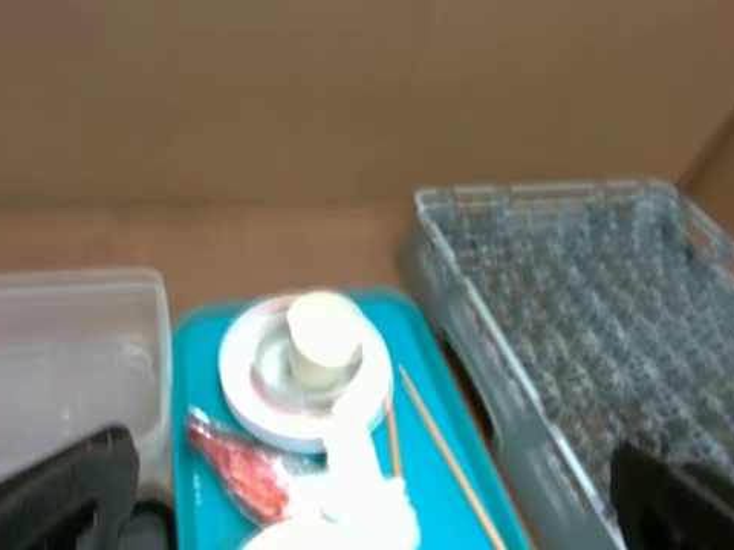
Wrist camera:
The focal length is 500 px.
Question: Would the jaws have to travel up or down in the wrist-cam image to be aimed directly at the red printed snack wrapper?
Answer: down

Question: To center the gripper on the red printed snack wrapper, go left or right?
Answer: left

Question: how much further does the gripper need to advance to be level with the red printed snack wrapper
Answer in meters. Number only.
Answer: 0.26

